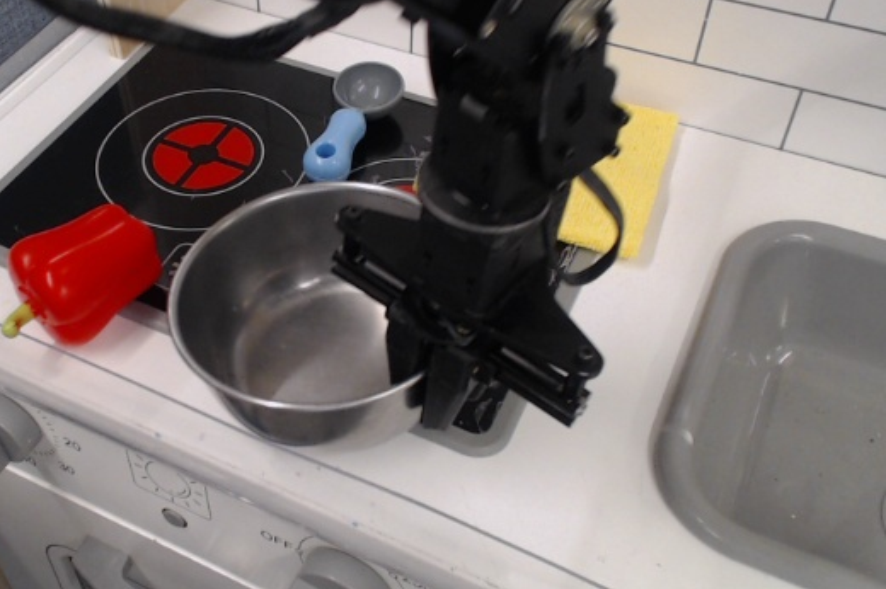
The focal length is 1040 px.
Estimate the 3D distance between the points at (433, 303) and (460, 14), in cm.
12.7
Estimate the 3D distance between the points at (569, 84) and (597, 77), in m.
0.01
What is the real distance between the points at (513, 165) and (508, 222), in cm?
2.0
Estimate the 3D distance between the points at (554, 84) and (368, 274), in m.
0.13
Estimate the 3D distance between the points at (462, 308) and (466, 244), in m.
0.03
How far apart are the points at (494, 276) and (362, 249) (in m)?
0.07
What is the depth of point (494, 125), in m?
0.28
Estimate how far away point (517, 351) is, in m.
0.35
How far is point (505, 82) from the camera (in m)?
0.29
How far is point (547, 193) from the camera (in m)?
0.29
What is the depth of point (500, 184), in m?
0.29
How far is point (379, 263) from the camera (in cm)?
37.5
